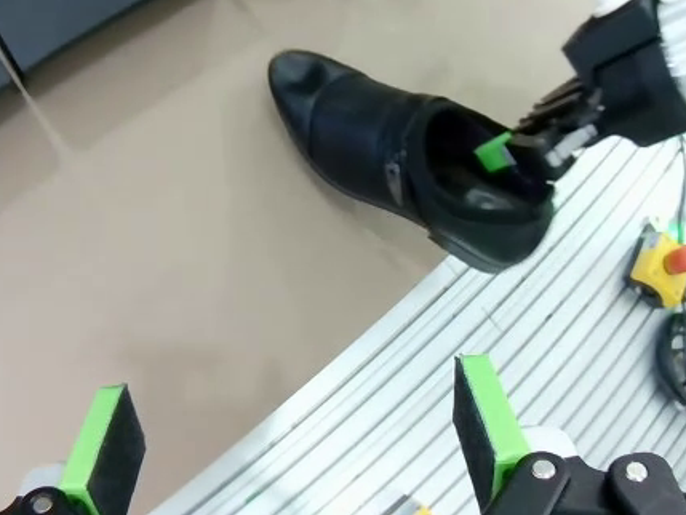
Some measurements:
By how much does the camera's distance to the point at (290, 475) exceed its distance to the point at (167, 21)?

9.9 cm

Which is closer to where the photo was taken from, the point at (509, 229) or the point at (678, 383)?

The point at (509, 229)

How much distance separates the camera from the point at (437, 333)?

67.3 cm

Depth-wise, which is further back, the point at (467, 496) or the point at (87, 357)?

The point at (467, 496)

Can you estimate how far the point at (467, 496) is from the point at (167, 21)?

62.0 cm

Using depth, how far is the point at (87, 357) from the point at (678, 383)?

75.0 cm

